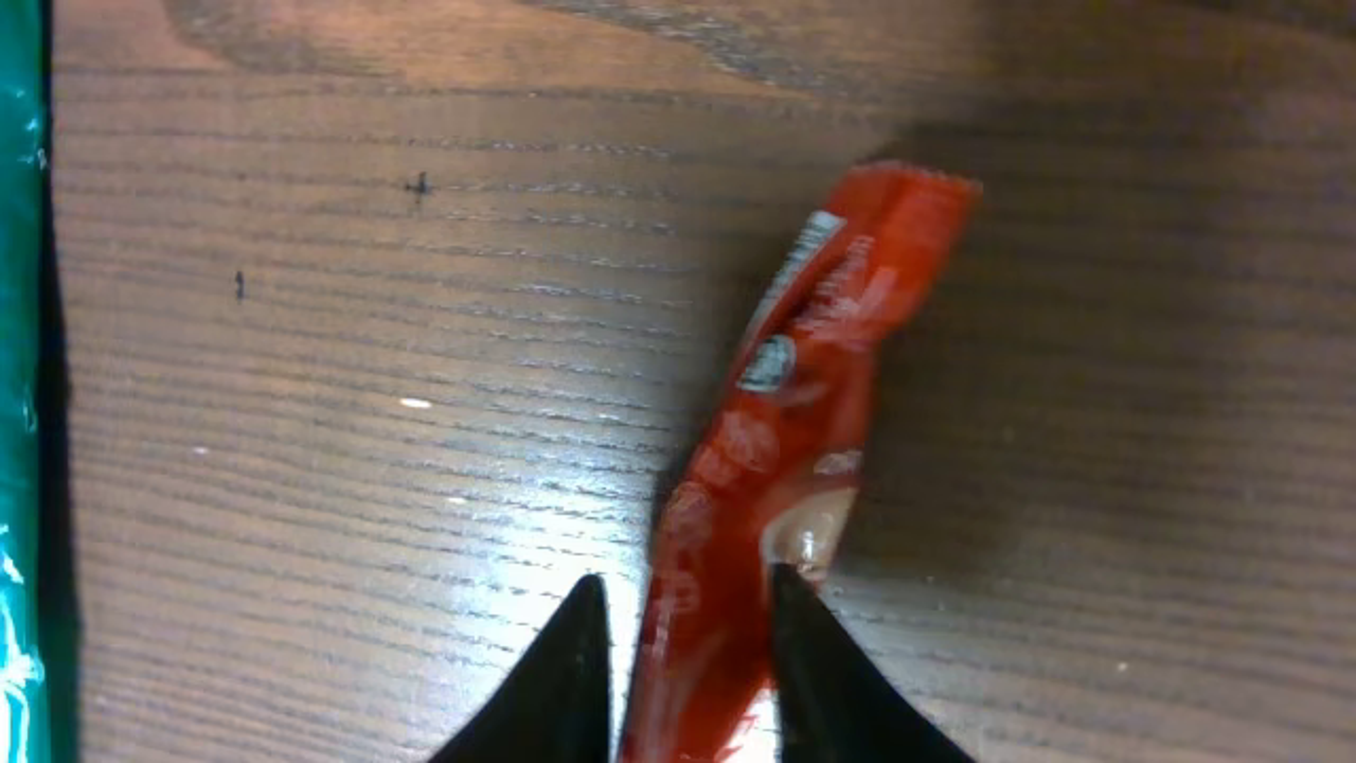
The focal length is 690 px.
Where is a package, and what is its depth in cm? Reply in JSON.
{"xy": [759, 501], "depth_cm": 9.2}
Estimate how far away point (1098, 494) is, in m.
0.10
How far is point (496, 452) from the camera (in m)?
0.12
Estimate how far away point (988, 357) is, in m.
0.10
